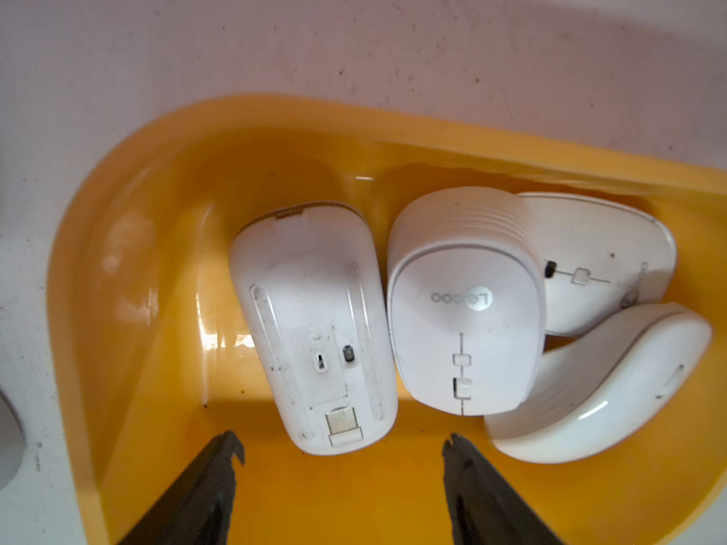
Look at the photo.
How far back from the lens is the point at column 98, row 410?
3.5 in

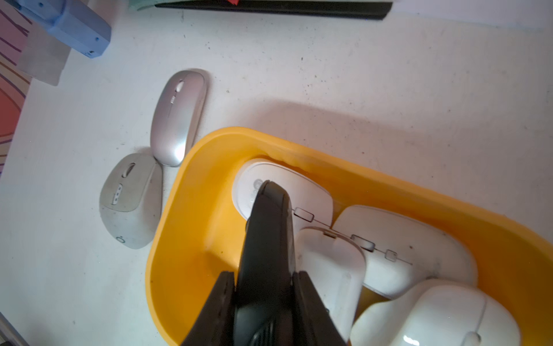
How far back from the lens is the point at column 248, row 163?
7.6 in

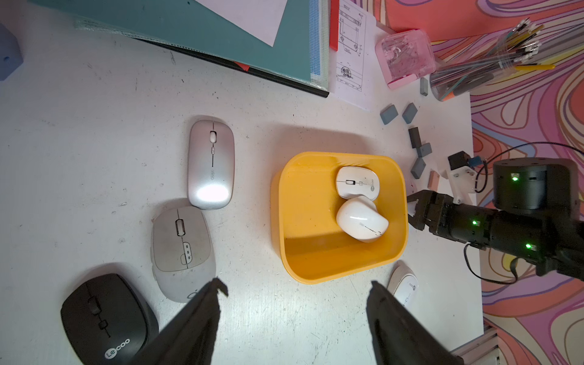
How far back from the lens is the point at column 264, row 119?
12.7 in

